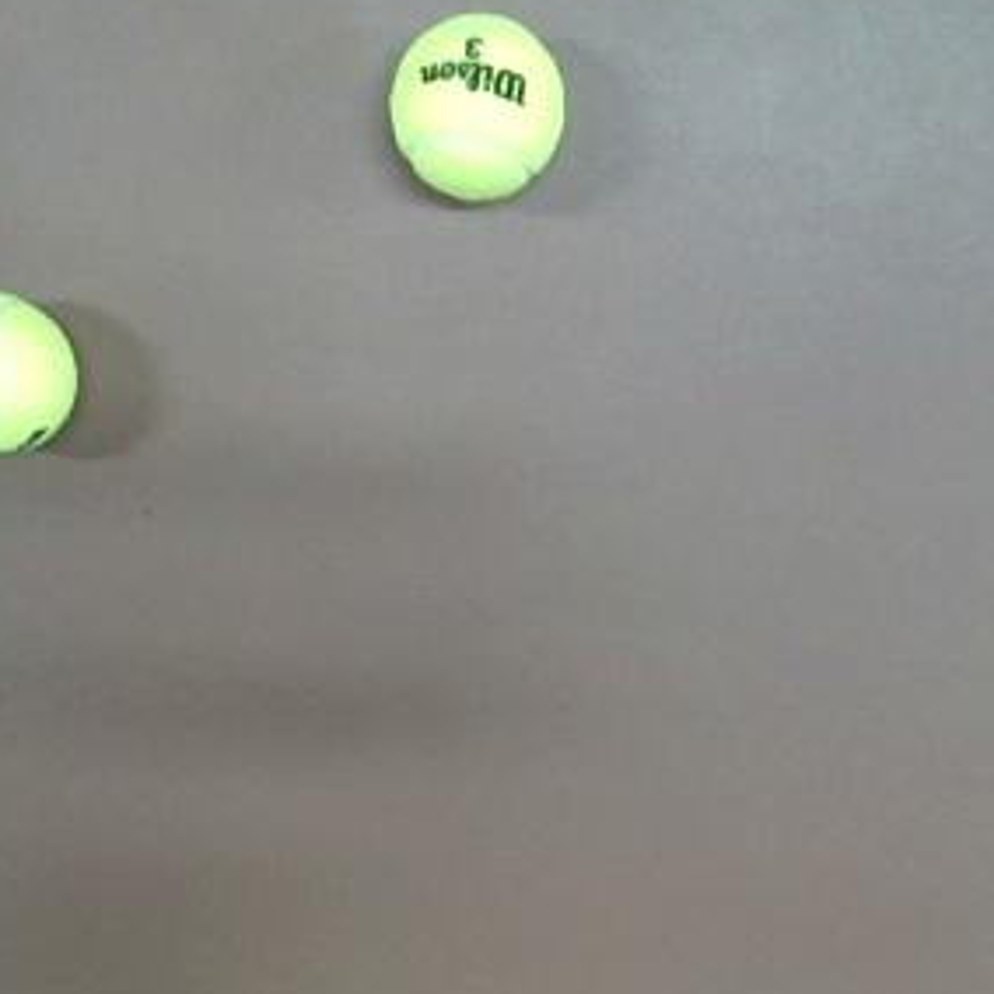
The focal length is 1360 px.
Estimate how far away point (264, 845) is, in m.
0.67
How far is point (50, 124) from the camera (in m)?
0.57
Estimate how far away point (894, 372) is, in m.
0.59
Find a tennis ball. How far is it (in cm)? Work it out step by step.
Position in the image: (477, 106)
Endpoints: (414, 43), (540, 169)
Apparent size = √((540 - 414)² + (169 - 43)²) = 178 px
Physical size ≈ 6.6 cm
Distance = focal length · physical size / apparent size = 1360 · 6.6 / 178 = 50.4 cm
